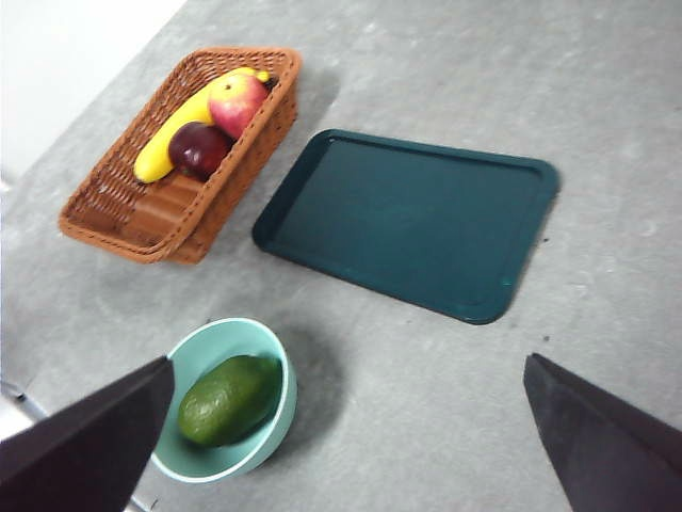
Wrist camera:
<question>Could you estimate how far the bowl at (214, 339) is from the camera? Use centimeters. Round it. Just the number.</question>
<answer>39</answer>
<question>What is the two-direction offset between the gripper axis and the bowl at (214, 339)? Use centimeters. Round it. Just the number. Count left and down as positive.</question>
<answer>(11, 13)</answer>
